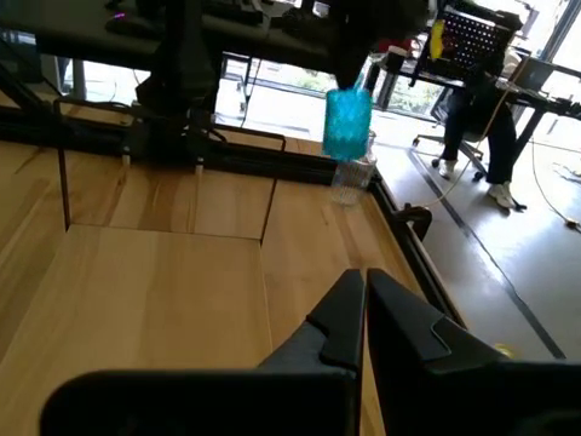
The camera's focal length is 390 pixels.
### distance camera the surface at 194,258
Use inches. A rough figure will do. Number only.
17

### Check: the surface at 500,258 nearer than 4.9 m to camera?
Yes.

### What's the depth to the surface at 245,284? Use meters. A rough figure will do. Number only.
0.41

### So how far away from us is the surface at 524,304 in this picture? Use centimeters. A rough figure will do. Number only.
197

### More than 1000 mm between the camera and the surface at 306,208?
No.

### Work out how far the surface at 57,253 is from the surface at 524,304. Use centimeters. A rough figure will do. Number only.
219

